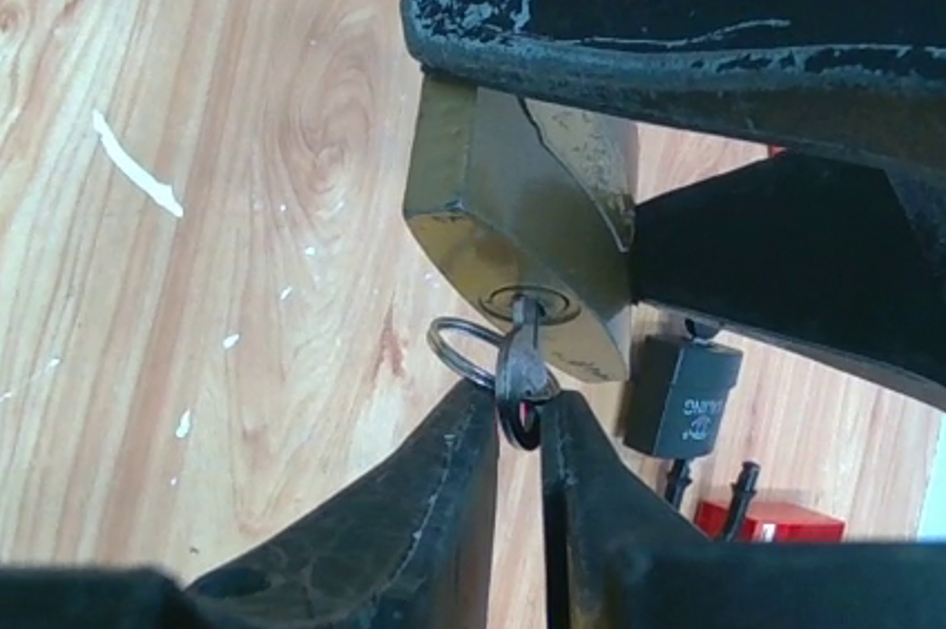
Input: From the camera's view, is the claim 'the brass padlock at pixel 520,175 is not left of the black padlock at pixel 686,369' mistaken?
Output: Yes
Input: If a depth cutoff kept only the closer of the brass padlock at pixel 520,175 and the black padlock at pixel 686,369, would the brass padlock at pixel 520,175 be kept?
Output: Yes
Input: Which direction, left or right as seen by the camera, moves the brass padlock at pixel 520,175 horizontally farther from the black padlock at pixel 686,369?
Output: Left
